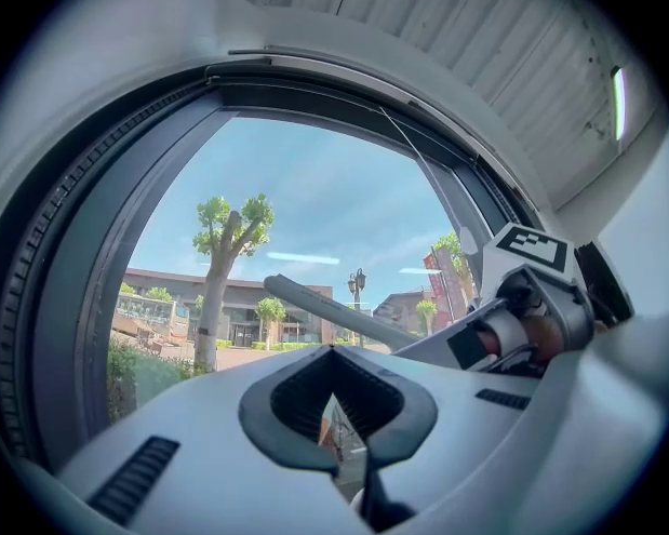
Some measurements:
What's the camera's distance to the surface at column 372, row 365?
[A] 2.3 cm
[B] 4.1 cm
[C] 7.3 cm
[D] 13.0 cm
[C] 7.3 cm
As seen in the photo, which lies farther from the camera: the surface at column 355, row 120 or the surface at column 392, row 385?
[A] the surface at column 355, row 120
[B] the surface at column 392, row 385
[A] the surface at column 355, row 120
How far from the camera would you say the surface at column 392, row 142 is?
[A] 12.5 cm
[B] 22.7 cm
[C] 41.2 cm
[C] 41.2 cm
